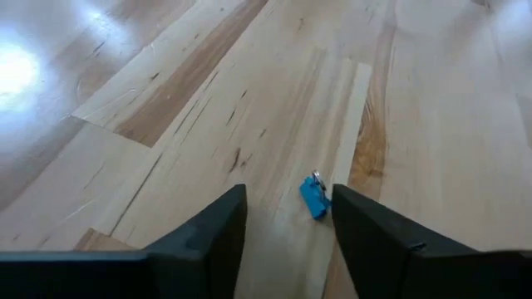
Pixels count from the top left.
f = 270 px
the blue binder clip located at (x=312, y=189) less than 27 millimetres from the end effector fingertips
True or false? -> true
